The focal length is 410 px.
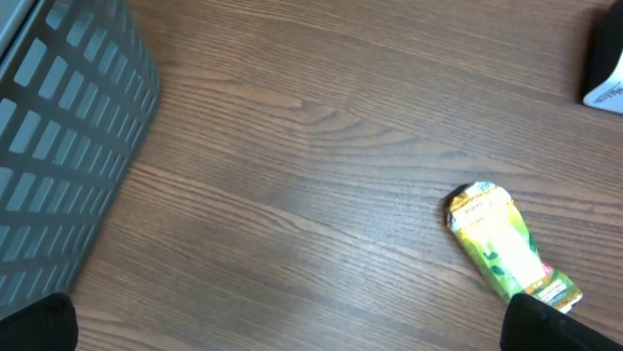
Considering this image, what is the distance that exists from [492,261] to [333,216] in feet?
0.516

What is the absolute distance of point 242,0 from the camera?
0.472m

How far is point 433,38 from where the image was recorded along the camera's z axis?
47.1 centimetres

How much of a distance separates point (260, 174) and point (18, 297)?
0.243 metres

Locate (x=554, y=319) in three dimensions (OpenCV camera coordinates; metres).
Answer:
(0.045, 0.027, 0.078)

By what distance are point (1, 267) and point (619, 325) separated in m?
0.553

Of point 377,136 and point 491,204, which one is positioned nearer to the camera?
point 491,204

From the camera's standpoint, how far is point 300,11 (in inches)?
18.56

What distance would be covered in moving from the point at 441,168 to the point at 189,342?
32.4 cm

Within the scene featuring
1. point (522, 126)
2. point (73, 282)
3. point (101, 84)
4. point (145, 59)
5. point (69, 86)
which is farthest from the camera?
point (522, 126)

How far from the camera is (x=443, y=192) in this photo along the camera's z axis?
444 millimetres

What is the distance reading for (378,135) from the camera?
0.451m

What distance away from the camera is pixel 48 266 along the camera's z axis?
1.063ft

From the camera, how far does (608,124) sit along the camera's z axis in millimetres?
462

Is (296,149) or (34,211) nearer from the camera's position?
(34,211)

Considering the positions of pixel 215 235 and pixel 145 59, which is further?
pixel 215 235

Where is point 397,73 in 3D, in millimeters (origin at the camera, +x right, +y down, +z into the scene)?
(96, -115, 463)

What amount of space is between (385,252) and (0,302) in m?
0.339

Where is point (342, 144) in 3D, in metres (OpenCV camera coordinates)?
(0.033, -0.034, 0.448)

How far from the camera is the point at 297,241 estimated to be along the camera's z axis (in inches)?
16.95

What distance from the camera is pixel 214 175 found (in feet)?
1.438

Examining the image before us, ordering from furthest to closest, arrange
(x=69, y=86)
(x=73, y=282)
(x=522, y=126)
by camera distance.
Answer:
(x=522, y=126) > (x=73, y=282) > (x=69, y=86)

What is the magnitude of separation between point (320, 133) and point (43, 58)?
28.5 cm
